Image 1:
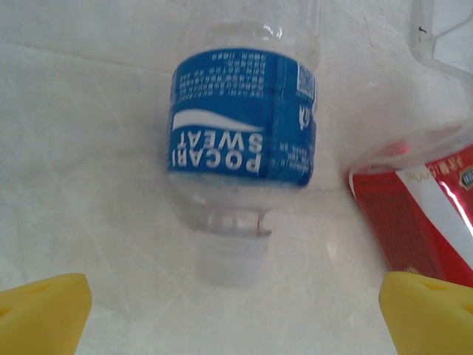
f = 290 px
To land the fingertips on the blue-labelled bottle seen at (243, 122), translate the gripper 0.003 metres to the right, 0.046 metres up and 0.028 metres forward.
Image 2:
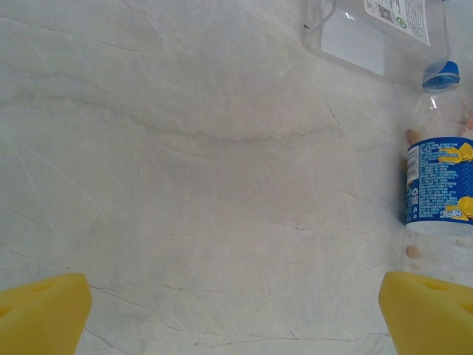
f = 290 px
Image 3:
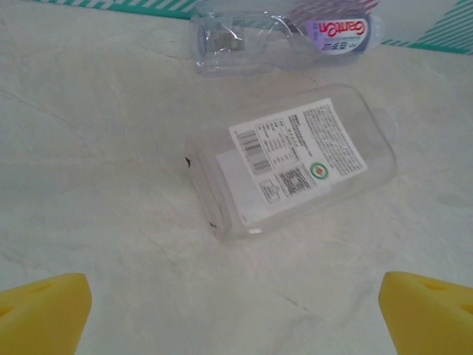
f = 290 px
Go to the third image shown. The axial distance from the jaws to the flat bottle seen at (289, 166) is 0.106 metres.
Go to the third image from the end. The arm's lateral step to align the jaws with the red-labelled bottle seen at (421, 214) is 0.090 metres to the right.
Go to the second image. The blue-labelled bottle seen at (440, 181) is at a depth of 0.250 metres.
